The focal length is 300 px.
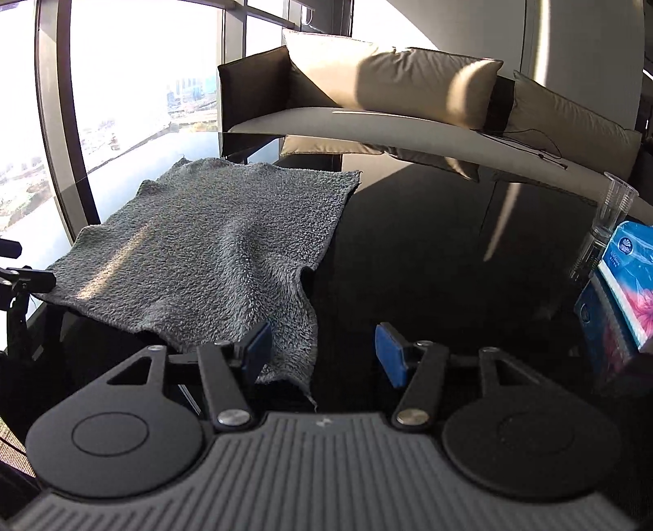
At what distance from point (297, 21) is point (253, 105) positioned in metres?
3.05

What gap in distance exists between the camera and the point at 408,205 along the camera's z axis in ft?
1.12

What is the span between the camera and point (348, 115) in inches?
36.94

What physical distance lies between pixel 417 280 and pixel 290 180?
20.0 centimetres

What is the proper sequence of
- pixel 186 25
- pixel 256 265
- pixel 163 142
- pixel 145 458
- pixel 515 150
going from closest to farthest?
pixel 145 458 → pixel 256 265 → pixel 163 142 → pixel 515 150 → pixel 186 25

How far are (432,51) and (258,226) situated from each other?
1.30m

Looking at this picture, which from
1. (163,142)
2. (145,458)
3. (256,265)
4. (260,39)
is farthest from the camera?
(260,39)

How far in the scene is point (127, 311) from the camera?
0.17 m

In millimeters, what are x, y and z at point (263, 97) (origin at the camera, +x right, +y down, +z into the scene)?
(-240, -624, 1019)

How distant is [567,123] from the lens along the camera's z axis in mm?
1018

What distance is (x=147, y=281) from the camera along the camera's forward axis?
7.80 inches

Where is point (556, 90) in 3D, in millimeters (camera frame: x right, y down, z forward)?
(1288, -957, 1121)

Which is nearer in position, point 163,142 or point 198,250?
point 198,250

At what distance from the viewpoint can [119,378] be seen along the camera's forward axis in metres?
0.07

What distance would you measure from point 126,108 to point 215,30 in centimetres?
108.3

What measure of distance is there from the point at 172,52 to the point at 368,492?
2066 mm

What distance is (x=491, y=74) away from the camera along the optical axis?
100.9 centimetres

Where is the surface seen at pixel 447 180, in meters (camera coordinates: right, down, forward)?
(0.184, -0.124, 0.427)

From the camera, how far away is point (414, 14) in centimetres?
111.3

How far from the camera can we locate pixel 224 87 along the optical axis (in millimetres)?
762

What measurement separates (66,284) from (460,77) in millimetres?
1409

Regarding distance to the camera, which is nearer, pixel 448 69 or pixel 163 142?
pixel 163 142

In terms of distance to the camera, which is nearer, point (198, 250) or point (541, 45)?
point (198, 250)
